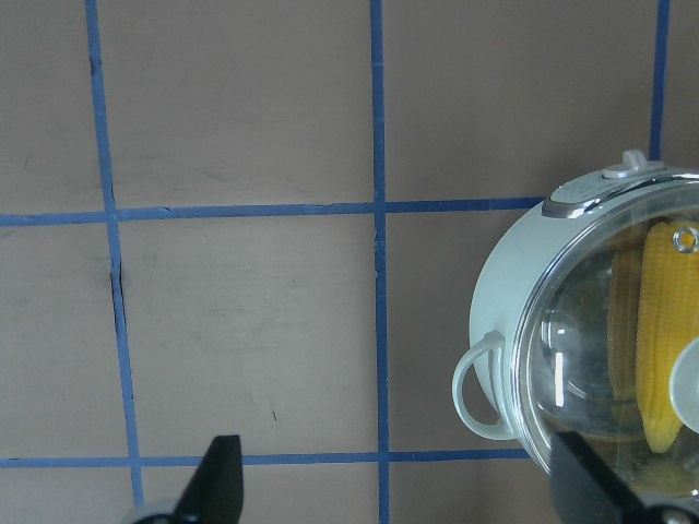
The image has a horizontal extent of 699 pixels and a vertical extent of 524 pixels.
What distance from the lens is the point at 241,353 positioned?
472 mm

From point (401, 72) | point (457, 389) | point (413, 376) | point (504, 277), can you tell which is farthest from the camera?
point (413, 376)

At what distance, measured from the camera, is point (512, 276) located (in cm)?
37.1

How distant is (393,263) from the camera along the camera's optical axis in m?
0.457

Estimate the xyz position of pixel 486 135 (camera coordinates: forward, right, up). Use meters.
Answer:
(0.439, 0.115, 0.109)

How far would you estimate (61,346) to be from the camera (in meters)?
0.473

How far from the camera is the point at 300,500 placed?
49.4 cm

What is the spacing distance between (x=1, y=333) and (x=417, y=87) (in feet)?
1.455

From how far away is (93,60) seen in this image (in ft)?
1.421

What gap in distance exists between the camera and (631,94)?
43.3 centimetres

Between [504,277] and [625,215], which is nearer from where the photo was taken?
[625,215]

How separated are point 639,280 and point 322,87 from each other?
0.984ft

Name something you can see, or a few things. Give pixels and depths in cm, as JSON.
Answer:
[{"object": "pot", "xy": [497, 284], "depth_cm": 39.2}]

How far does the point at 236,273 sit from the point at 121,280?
0.106 m

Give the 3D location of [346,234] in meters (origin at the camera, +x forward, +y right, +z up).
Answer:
(0.454, -0.007, 0.024)

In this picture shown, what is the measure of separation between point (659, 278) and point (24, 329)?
54.5 centimetres

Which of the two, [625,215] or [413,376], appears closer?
[625,215]

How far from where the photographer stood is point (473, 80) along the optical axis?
432 millimetres
